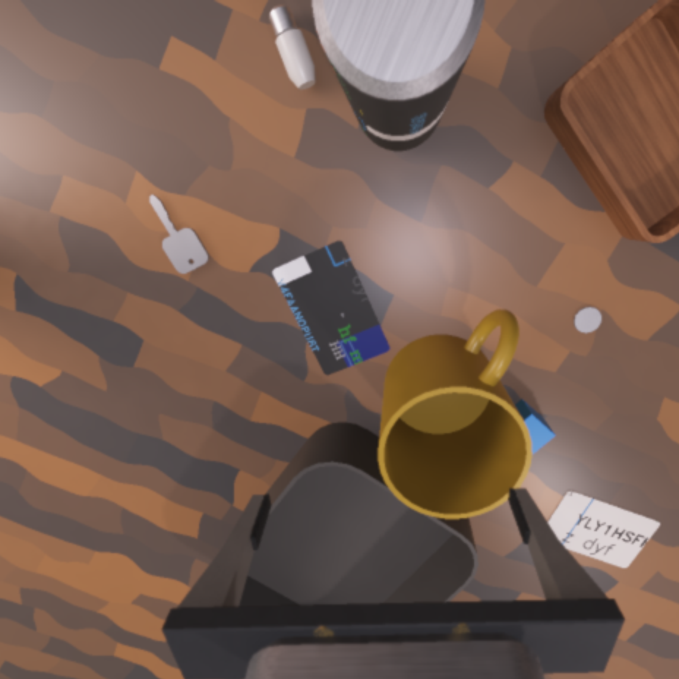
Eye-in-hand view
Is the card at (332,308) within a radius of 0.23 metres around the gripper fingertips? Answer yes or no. Yes
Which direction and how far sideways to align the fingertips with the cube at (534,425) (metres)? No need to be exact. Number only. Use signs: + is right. +0.11
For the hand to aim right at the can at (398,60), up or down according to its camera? up
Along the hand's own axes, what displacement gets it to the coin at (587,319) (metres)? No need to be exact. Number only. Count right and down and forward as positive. +0.14, -0.01, +0.15
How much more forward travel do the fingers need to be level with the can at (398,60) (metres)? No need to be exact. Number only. 0.04
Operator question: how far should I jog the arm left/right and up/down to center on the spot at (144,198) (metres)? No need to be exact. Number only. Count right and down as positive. -0.16, -0.09
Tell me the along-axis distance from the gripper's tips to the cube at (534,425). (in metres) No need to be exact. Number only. 0.12
